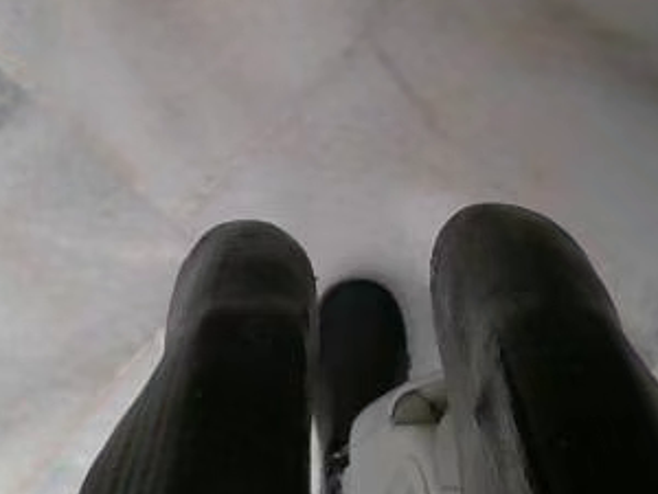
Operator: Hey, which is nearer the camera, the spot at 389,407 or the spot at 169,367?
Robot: The spot at 169,367.
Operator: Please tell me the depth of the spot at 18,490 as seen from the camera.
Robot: Approximately 635 millimetres.
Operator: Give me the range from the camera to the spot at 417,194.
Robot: Approximately 631 millimetres.
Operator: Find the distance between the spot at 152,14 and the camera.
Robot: Approximately 617 millimetres.
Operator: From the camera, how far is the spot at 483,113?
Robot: Approximately 630 millimetres.
